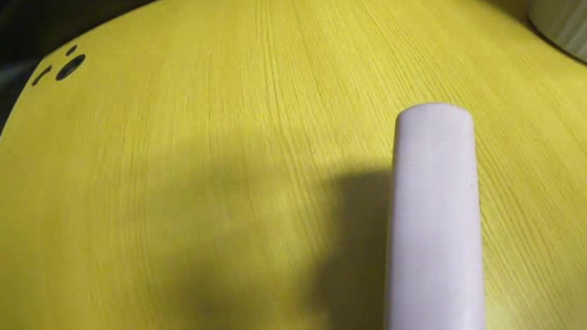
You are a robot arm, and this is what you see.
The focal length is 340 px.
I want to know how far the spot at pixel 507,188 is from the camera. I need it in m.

0.206

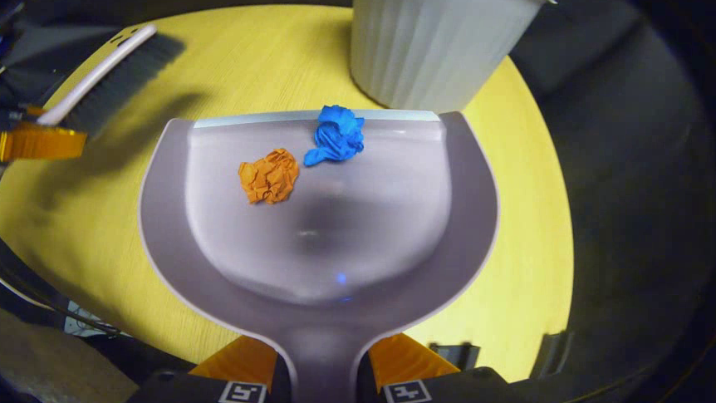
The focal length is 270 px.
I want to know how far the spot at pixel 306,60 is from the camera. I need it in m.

0.345

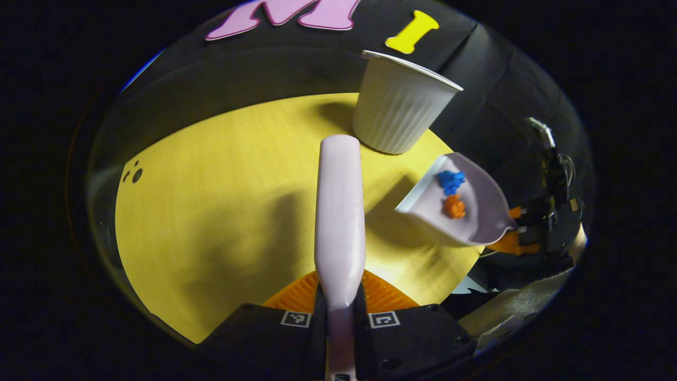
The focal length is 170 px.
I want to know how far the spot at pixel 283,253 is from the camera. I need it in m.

0.234

